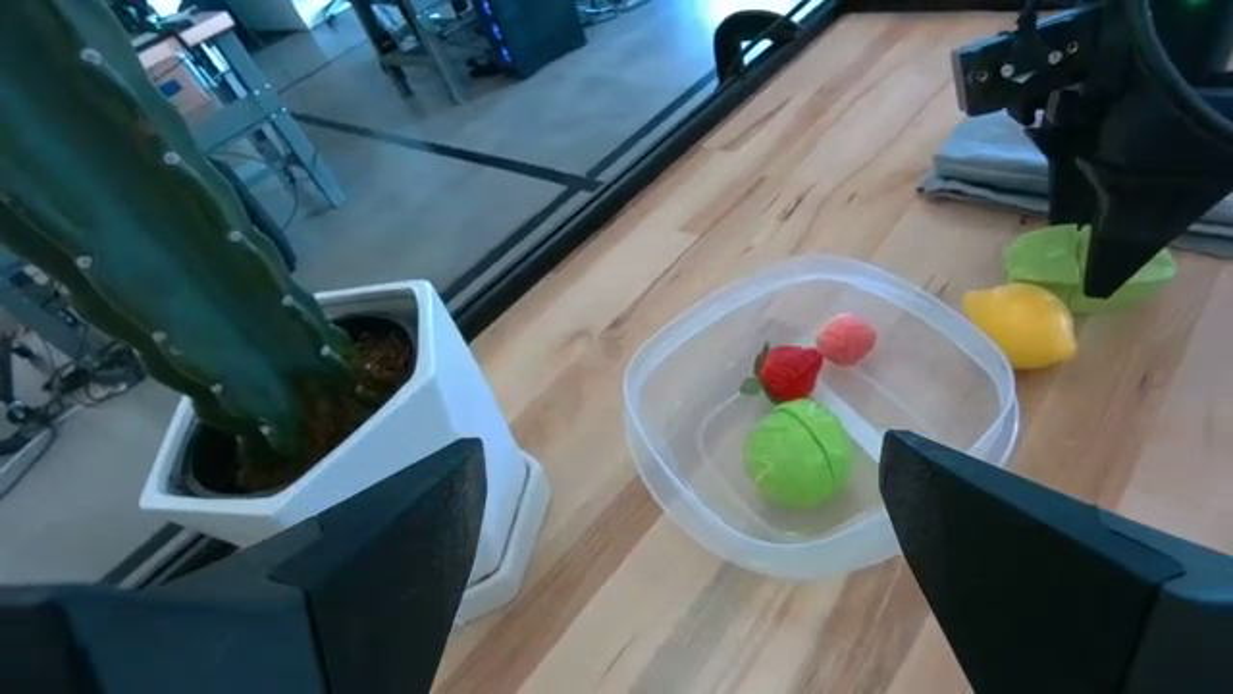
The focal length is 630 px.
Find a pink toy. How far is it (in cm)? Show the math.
Pixel: (844, 336)
Opposite edges: (827, 322), (863, 357)
Size in pixels = √((863 − 827)² + (357 − 322)²) = 50 px
Real size ≈ 2.8 cm
Depth = focal length × real size ÷ size in pixels = 630 × 2.8 ÷ 50 = 35.3 cm
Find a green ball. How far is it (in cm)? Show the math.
Pixel: (798, 446)
Opposite edges: (798, 400), (798, 507)
Size in pixels = 507 − 400 = 107 px
Real size ≈ 5.2 cm
Depth = focal length × real size ÷ size in pixels = 630 × 5.2 ÷ 107 = 30.6 cm
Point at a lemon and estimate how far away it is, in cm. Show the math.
Pixel: (1016, 311)
Opposite edges: (1011, 285), (1029, 370)
Size in pixels = √((1029 − 1011)² + (370 − 285)²) = 87 px
Real size ≈ 4.5 cm
Depth = focal length × real size ÷ size in pixels = 630 × 4.5 ÷ 87 = 32.6 cm
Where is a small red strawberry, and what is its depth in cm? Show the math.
Pixel: (785, 365)
Opposite edges: (754, 373), (817, 373)
Size in pixels = 817 − 754 = 63 px
Real size ≈ 3.4 cm
Depth = focal length × real size ÷ size in pixels = 630 × 3.4 ÷ 63 = 34.0 cm
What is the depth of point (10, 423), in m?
2.29
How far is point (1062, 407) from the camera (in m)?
0.32
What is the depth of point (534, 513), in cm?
34.6
